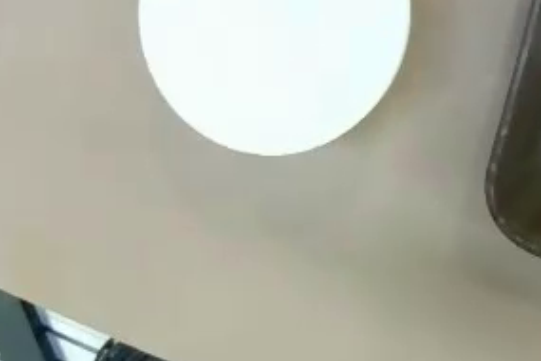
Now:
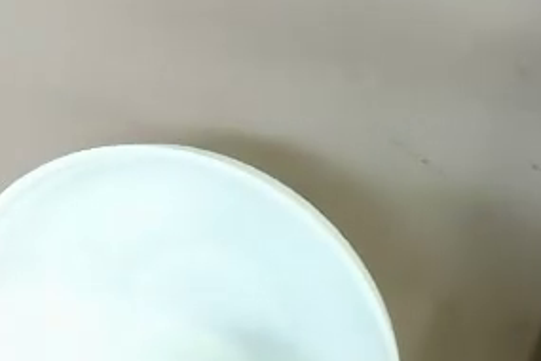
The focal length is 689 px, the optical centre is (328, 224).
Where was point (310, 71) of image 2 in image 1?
out of view
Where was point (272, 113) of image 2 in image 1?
out of view
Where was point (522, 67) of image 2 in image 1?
out of view
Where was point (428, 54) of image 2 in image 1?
out of view
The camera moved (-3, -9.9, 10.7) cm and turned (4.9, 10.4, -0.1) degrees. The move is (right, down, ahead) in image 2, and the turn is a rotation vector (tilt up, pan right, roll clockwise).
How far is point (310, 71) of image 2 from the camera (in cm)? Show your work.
Same point in image 1: out of view, so can't triangulate
Depth by eye ~ 17.9 cm
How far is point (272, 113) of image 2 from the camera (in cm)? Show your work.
Same point in image 1: out of view, so can't triangulate
Depth by eye ~ 18.2 cm
